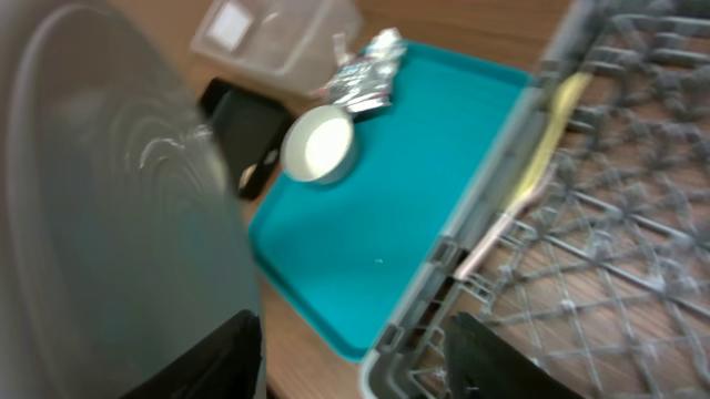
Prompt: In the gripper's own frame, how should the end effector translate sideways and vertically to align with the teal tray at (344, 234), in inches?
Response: 0.5 inches to the left, then 7.3 inches down

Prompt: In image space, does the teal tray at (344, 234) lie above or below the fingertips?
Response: above

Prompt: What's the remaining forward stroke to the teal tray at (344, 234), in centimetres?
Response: ~36.7 centimetres

